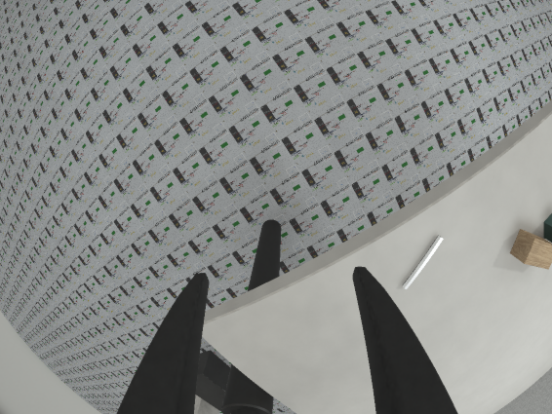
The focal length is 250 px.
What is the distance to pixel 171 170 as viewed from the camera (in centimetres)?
108.4

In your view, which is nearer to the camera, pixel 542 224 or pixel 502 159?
pixel 502 159

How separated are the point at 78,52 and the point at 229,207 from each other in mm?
1257

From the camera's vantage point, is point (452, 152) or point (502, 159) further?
point (452, 152)

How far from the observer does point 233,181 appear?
1092 mm

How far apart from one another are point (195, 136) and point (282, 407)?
2165mm

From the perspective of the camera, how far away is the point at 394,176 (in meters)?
1.058

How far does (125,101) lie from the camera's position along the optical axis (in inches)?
38.72

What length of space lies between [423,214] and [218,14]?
3.753ft

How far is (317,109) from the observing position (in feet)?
3.237

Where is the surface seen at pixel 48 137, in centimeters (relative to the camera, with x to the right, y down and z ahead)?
(-137.7, -43.6, 103.0)

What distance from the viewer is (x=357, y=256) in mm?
243

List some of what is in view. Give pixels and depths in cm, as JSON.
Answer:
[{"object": "cube", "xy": [550, 228], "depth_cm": 20.8}, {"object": "block", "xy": [533, 249], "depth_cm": 20.0}]

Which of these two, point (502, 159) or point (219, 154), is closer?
point (502, 159)

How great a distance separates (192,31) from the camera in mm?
885

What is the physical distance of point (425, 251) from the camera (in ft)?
0.785

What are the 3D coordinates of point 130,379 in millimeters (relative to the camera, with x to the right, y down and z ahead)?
(-1375, 1627, 1679)

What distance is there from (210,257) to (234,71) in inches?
34.94
